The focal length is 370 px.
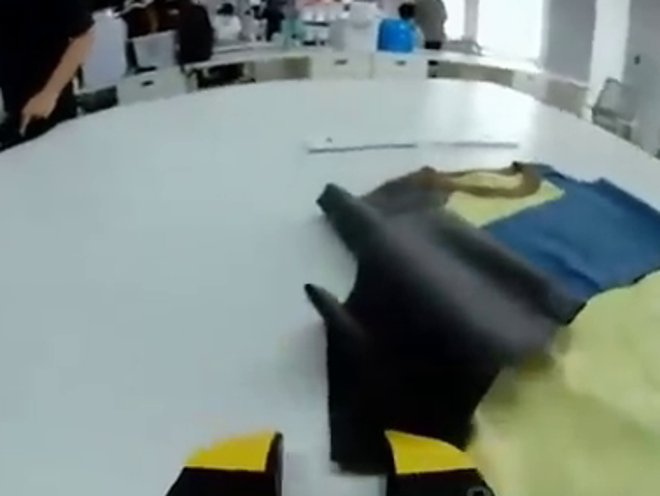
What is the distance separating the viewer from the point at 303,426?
0.138 metres

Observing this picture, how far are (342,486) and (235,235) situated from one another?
0.187 m

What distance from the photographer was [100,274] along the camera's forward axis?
22.3 cm

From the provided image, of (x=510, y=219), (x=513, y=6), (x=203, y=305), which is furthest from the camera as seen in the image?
(x=513, y=6)

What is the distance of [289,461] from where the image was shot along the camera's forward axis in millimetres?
125

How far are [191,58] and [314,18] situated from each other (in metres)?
3.494

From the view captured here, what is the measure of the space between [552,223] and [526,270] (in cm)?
12.1

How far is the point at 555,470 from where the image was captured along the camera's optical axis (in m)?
0.113

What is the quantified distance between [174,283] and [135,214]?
12.0 cm

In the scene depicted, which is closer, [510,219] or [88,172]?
[510,219]

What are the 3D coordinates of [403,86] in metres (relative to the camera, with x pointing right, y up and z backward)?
(0.172, 0.382, -0.807)

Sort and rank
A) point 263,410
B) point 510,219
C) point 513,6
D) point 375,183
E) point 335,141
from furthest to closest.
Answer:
1. point 513,6
2. point 335,141
3. point 375,183
4. point 510,219
5. point 263,410

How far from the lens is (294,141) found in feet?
1.437

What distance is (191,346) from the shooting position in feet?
0.570

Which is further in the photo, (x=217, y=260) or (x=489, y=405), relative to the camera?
(x=217, y=260)

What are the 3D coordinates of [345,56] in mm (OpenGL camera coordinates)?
(100, 1202, -2117)

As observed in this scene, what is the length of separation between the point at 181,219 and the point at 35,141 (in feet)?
2.390

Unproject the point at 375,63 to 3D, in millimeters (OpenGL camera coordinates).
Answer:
(290, 1182, -2166)

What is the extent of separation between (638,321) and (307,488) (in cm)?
21.9

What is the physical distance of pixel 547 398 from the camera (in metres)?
0.145

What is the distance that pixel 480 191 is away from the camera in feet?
1.007

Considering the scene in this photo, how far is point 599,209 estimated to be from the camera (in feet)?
0.946

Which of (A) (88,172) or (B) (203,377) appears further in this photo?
(A) (88,172)
